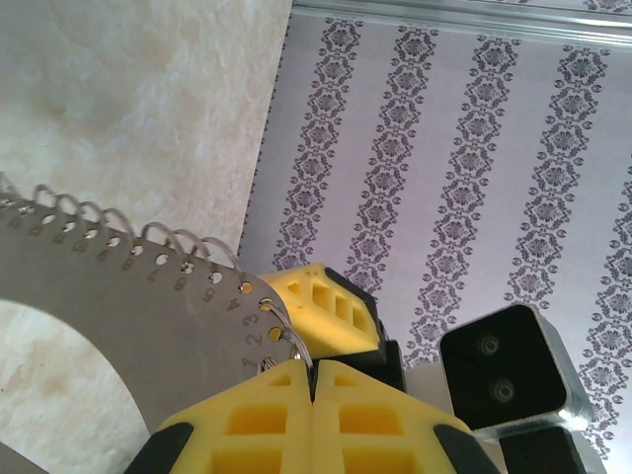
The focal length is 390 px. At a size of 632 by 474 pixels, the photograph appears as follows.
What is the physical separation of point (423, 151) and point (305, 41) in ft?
0.975

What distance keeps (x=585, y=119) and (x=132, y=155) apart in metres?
0.674

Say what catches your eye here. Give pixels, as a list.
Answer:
- keyring (109,306)

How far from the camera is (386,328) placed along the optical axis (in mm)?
679

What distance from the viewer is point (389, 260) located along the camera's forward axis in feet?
2.229

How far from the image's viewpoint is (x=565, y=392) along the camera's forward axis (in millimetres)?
129

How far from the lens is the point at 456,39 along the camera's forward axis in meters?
0.661

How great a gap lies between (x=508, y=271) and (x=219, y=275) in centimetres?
62.1

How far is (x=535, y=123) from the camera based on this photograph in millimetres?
635

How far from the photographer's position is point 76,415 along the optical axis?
339 millimetres

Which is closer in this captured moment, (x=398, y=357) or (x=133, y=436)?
(x=398, y=357)

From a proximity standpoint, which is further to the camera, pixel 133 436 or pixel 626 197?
pixel 626 197

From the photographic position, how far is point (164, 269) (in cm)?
14.9

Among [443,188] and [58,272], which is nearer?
[58,272]

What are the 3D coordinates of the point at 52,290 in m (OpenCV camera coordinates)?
(-0.108, 0.021, 0.162)

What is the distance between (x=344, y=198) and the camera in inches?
27.42

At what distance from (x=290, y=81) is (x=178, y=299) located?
2.153 feet

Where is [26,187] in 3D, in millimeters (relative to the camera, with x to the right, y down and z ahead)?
(-181, -34, 245)
